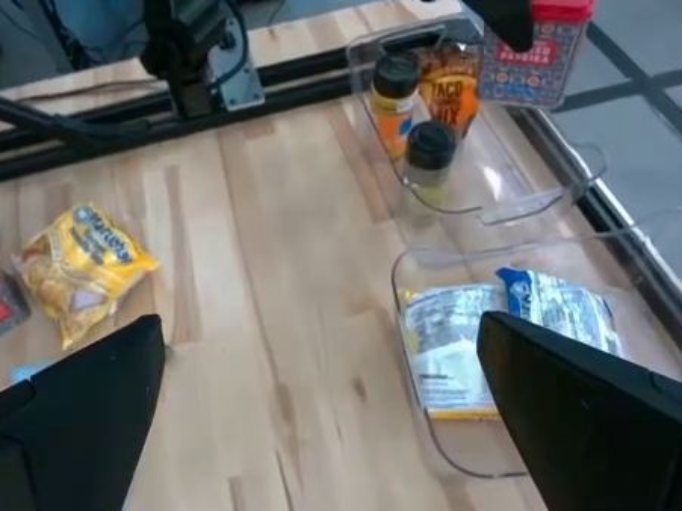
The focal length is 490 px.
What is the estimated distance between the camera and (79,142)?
0.56 metres

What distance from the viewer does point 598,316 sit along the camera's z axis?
1.367 feet

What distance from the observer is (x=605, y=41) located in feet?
6.63

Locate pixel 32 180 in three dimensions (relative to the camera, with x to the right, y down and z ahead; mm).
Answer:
(-380, -93, 569)

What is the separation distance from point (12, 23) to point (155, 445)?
2.42 m

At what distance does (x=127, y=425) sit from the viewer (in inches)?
3.25

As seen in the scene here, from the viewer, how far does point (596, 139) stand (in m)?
1.74

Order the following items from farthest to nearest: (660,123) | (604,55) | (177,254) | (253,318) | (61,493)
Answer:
(604,55), (660,123), (177,254), (253,318), (61,493)

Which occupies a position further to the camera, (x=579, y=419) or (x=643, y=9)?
(x=643, y=9)

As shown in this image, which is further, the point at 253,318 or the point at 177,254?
the point at 177,254

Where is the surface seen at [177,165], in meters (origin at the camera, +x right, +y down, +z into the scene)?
(-0.198, -0.109, 0.579)

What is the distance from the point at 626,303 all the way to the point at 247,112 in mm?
458

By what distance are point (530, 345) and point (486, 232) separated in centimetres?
44.0

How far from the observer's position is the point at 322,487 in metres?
0.39

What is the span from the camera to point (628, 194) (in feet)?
5.28

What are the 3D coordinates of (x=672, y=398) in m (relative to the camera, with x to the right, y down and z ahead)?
(0.047, 0.020, 0.075)

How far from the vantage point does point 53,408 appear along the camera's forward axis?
2.44 inches

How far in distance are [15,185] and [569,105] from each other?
179.9 cm

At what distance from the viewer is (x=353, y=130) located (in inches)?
23.82

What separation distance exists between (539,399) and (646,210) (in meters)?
1.72

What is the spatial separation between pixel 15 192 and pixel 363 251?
427 mm

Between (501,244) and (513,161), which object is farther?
(513,161)

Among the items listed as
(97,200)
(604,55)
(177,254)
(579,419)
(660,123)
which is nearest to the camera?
(579,419)
